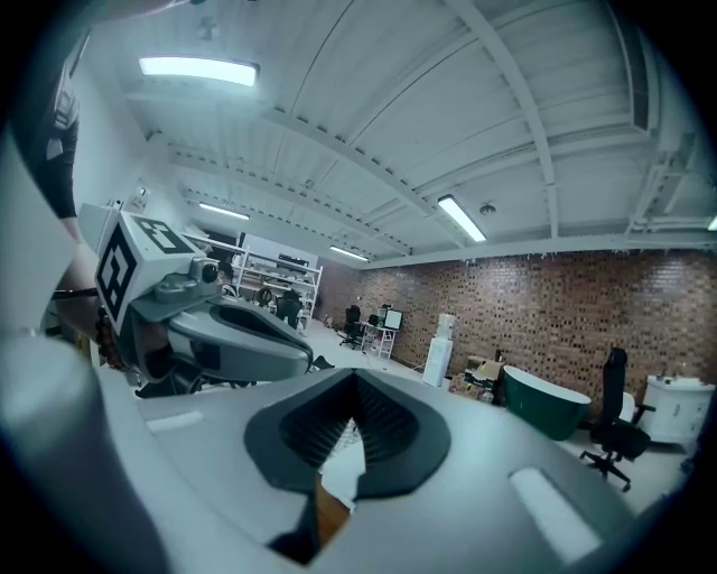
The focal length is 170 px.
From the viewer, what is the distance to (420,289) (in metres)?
3.94

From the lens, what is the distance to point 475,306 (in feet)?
9.15

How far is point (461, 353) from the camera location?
2.68 m

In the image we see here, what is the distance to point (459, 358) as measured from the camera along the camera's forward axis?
2.66m

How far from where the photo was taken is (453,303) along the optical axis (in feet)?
10.44

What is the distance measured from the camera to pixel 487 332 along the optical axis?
8.037 ft

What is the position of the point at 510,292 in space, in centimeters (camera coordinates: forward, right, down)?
(236.5, 264.7, 17.1)

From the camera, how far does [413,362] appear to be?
333.6 centimetres

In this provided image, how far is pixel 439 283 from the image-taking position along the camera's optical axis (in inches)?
141.55

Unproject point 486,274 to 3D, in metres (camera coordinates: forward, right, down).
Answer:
(2.811, 2.482, -0.155)

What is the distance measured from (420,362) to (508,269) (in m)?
2.48

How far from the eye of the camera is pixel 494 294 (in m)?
2.58

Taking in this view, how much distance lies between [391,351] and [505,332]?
8.109 ft

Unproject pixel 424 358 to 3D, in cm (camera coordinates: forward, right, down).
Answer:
(320.2, 137.0, 156.2)
